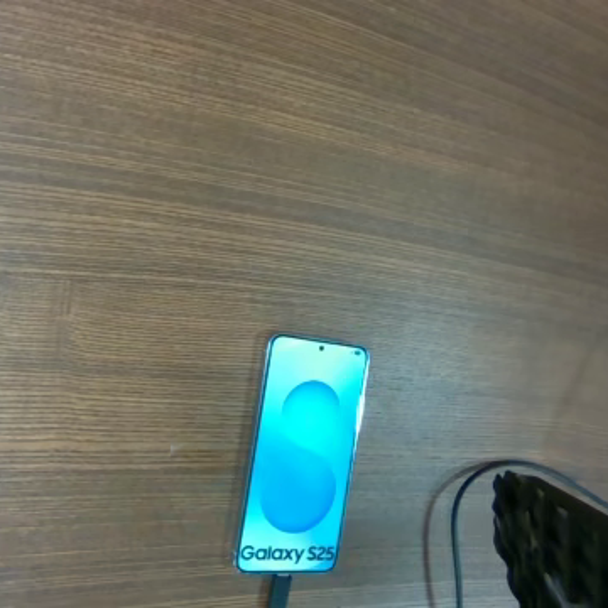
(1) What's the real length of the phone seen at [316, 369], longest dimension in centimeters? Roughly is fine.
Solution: 14 cm
